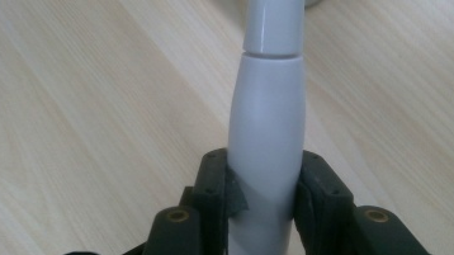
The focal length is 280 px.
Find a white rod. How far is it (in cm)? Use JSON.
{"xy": [265, 149], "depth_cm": 8.1}
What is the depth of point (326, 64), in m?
0.20
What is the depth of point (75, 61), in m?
0.20
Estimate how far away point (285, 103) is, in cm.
7.8
